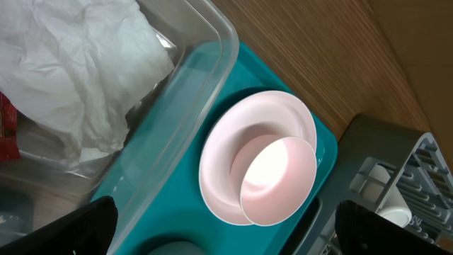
### Question for the scene: gripper goes 44 mm ahead in its facing direction — is the red wrapper at (11, 145) still beyond it? (yes/no)
Yes.

### sideways offset the red wrapper at (11, 145) vs gripper
Tell me briefly.
Best guess: 150 mm to the left.

